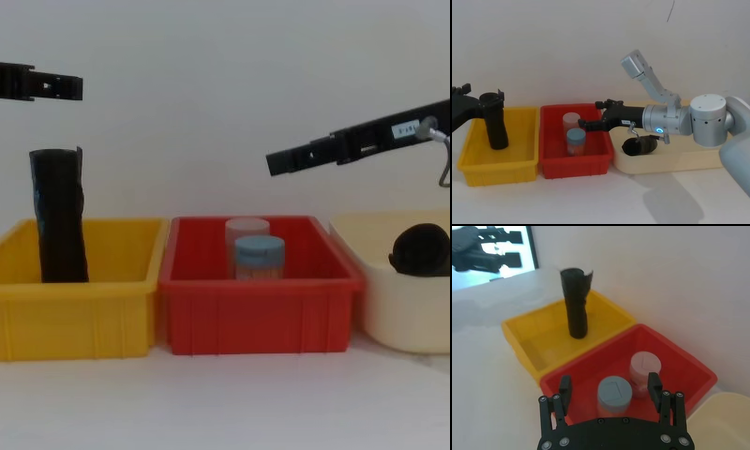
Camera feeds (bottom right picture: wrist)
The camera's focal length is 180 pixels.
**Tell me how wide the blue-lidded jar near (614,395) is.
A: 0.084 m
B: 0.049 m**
B

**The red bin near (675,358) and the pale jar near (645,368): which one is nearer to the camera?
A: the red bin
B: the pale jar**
B

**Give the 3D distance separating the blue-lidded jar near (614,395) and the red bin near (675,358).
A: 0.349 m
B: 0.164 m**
B

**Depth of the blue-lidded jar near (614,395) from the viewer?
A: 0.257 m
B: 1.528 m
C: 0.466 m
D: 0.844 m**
A

